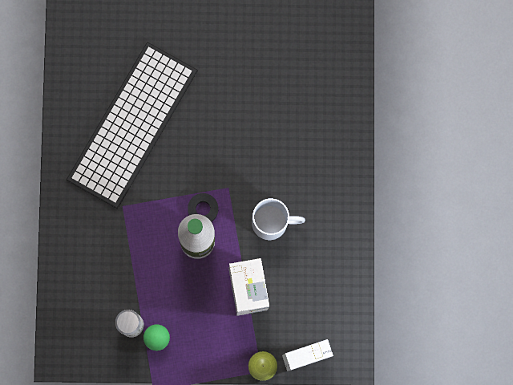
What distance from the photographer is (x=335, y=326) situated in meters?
3.16

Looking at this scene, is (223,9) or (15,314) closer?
(223,9)

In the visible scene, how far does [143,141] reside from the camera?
10.453 feet

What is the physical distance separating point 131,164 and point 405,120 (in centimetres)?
107.5

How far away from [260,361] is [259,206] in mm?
332

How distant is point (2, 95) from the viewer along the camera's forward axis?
3976 millimetres

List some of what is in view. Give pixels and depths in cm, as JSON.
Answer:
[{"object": "box", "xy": [307, 354], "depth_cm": 298.6}]

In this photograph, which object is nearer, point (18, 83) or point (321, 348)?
point (321, 348)

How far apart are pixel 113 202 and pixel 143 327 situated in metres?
0.28

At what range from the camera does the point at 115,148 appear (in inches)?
125.29

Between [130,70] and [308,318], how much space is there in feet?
2.23

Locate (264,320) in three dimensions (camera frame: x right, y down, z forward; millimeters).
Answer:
(18, 280, 3155)

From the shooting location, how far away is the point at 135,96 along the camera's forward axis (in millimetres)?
3202

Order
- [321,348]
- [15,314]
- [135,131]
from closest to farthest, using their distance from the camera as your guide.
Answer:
[321,348], [135,131], [15,314]

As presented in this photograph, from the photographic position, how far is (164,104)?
3198mm

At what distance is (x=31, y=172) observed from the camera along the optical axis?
155.46 inches

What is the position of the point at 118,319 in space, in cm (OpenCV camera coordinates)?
(-28.9, 26.5, 301.4)

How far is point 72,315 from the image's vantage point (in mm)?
3147
